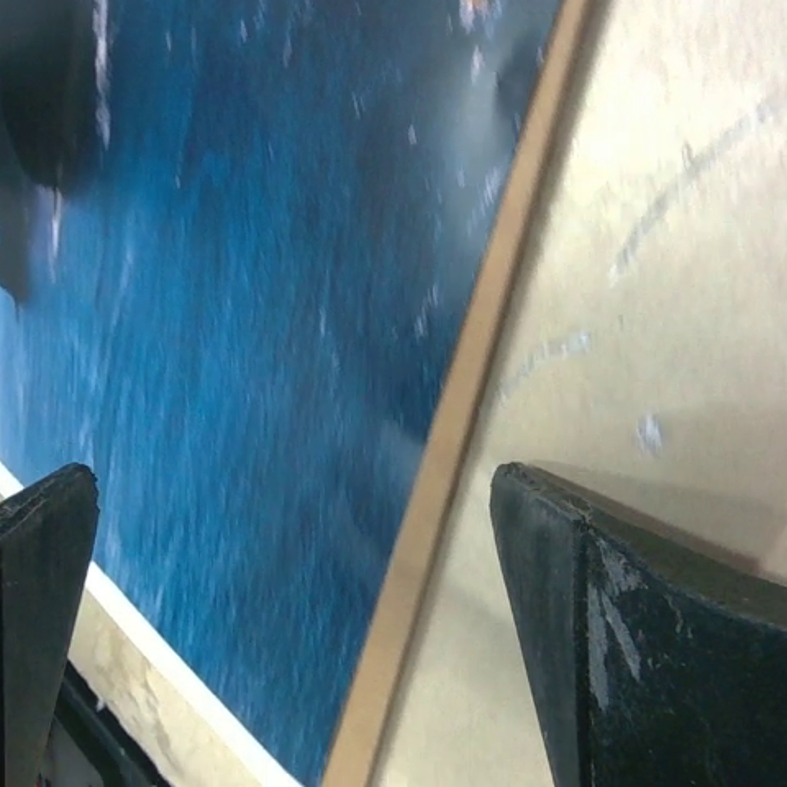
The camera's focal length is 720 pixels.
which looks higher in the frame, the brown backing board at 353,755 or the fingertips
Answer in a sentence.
The fingertips are higher in the frame.

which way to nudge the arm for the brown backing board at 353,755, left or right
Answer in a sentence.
For the brown backing board at 353,755, it's right.

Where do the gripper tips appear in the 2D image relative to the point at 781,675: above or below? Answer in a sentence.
In the 2D image, the gripper tips are above the point at 781,675.

